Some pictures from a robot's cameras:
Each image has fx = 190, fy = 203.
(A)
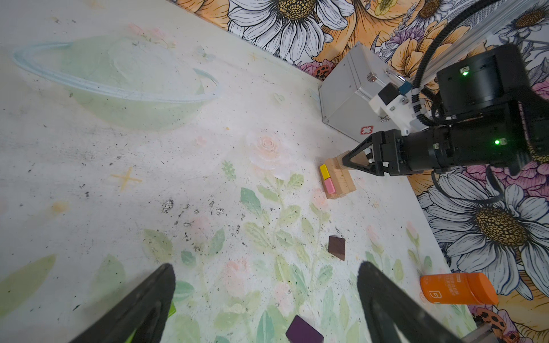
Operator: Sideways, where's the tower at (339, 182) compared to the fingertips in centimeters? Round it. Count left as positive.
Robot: -15
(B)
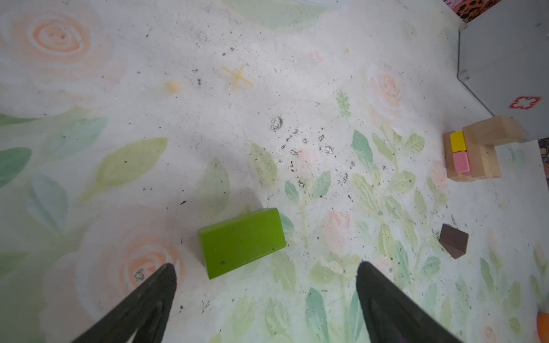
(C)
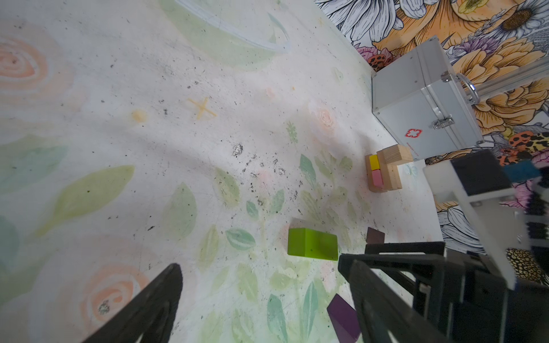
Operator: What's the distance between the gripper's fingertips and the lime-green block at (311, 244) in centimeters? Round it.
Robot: 14
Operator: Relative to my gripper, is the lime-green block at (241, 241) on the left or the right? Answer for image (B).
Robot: left
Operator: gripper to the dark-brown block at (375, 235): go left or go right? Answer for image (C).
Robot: right
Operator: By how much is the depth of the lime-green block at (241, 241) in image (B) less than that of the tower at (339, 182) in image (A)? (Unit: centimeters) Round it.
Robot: 25
